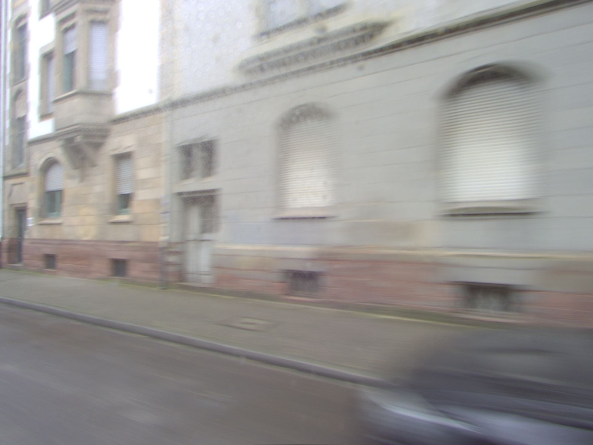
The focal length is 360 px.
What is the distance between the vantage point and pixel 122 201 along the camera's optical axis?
1125 centimetres

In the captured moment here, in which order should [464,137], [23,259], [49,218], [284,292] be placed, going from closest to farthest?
[464,137], [284,292], [49,218], [23,259]

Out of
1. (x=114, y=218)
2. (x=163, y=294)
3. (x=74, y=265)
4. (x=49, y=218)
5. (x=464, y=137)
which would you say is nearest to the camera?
(x=464, y=137)

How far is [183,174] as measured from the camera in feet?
31.4

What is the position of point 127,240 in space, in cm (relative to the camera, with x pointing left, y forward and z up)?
(485, 1045, -49)

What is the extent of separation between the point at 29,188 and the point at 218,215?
9.71m

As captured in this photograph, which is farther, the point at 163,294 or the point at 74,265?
the point at 74,265

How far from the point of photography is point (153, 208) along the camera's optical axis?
991 cm

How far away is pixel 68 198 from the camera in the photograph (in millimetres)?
12266

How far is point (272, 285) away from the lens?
25.2ft

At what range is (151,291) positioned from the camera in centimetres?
922

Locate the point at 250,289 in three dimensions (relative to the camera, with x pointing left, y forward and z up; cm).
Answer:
(101, 797, -141)

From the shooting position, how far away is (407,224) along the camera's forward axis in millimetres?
6304

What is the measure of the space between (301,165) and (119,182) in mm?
6429

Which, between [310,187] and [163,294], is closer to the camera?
[310,187]

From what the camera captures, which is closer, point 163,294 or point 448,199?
point 448,199

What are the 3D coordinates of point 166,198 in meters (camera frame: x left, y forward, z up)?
(3.40, 9.51, 0.60)

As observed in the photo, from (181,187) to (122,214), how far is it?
2937mm

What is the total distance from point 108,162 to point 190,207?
137 inches

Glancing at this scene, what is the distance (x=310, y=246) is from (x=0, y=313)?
6.54 meters

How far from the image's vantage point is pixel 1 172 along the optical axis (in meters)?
15.1

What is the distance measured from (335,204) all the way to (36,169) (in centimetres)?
1235

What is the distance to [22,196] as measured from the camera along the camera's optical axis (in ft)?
46.3
